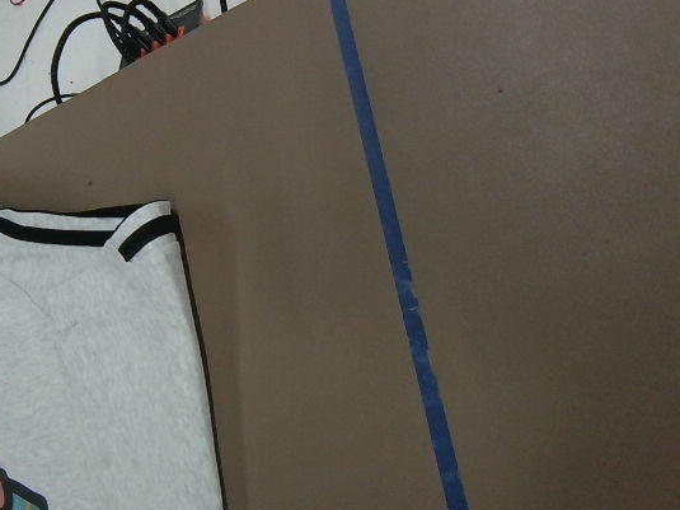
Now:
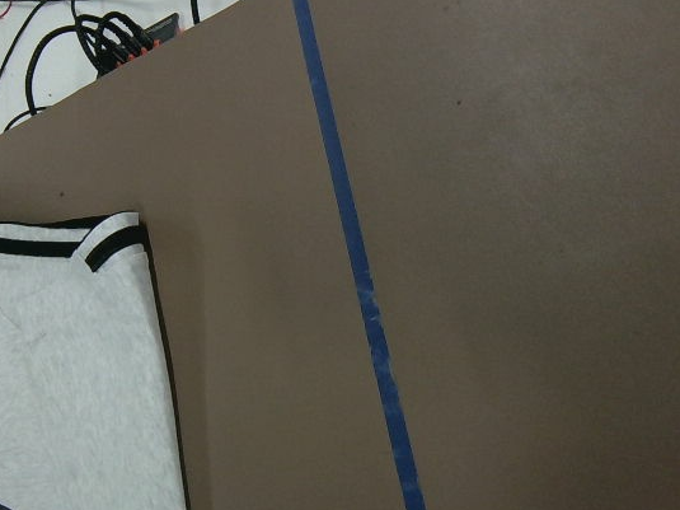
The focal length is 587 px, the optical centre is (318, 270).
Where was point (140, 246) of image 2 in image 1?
[173, 235]
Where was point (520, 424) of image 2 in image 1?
[564, 415]
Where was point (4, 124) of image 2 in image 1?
[25, 112]
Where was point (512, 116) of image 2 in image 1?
[556, 104]
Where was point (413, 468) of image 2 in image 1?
[454, 459]
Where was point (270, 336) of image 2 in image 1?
[306, 326]
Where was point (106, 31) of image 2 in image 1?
[131, 17]
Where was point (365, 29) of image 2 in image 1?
[402, 16]
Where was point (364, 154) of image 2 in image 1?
[401, 143]
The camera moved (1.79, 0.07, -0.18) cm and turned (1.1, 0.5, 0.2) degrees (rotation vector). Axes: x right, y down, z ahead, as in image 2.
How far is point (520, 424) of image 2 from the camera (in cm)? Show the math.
Same point in image 1: (564, 415)
Lens distortion: small
With the camera's turn undone = (564, 415) rotated by (-1.1, -0.5, -0.2) degrees = (560, 426)
Shift in x = 560 − 520 = 40 px
Pixels from centre = 560 − 318 = 242 px
Depth = (focal length × move right − pixels from centre × move ahead) / shift = (587 × 1.79 − 242 × (-0.18)) / 40 = (1050.73 − (-43.56)) / 40 = 1094.29 / 40 = 27.4 cm
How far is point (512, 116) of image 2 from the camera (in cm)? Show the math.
Same point in image 1: (556, 104)
Lens distortion: small
With the camera's turn undone = (556, 104) rotated by (-1.1, -0.5, -0.2) degrees = (548, 116)
Shift in x = 548 − 512 = 36 px
Pixels from centre = 548 − 318 = 230 px
Depth = (focal length × move right − pixels from centre × move ahead) / shift = (587 × 1.79 − 230 × (-0.18)) / 36 = (1050.73 − (-41.4)) / 36 = 1092.13 / 36 = 30.3 cm
